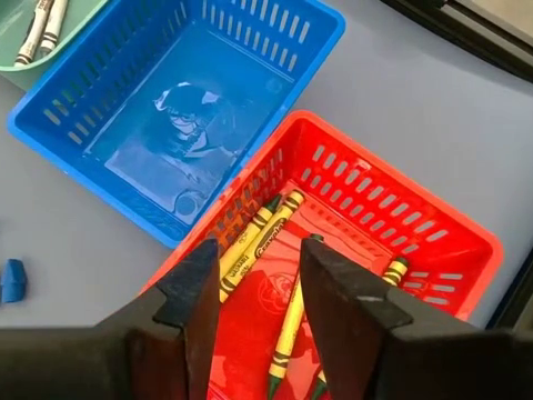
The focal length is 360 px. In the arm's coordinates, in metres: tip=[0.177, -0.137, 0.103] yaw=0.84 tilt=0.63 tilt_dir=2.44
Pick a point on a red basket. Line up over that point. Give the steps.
Red basket: at (433, 227)
Spot straight below the gripper: (248, 278)
Error right in the picture: about 0.088 m
Error up in the picture: about 0.021 m
Picture right, in the arm's axes = (cos(yaw), sin(yaw)) = (cos(0.84), sin(0.84)) = (0.667, 0.745)
Picture up, in the arm's axes = (-sin(yaw), cos(yaw)) = (-0.745, 0.667)
Move = error right * picture right + error up * picture up = 0.088 * (0.667, 0.745) + 0.021 * (-0.745, 0.667) = (0.043, 0.080) m
New position = tip + move = (0.177, -0.137) + (0.043, 0.080) = (0.220, -0.057) m
Distance to move = sqrt(0.043^2 + 0.080^2) = 0.091 m
Lined up before the move (within 0.02 m)? 0.091 >= 0.02, so no
